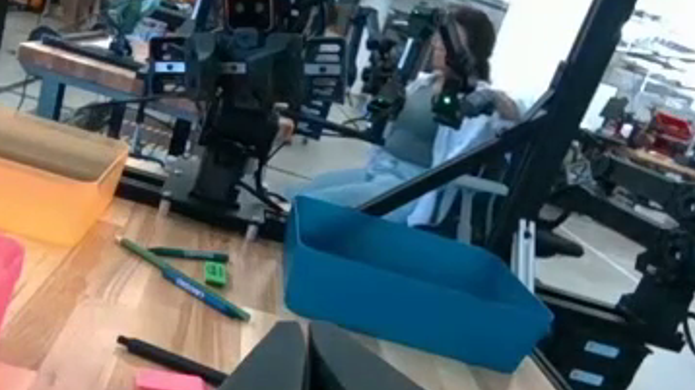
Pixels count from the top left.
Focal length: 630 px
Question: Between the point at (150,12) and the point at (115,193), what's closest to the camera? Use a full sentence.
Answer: Between the point at (150,12) and the point at (115,193), the one closer to the camera is the point at (115,193).

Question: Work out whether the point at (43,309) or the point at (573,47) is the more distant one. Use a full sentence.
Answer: Of the point at (43,309) and the point at (573,47), the camera is farther from the point at (573,47).

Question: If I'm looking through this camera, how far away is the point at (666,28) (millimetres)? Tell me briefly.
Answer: The point at (666,28) sits 4080 mm from the camera.

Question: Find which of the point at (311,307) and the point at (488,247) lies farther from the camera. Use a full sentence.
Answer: Of the pair the point at (311,307) and the point at (488,247), the one farther out is the point at (488,247).

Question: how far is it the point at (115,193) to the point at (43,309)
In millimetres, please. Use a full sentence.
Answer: The segment joining the point at (115,193) and the point at (43,309) has a length of 307 mm.

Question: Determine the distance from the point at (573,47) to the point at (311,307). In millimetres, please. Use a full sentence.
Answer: The Euclidean distance from the point at (573,47) to the point at (311,307) measures 431 mm.

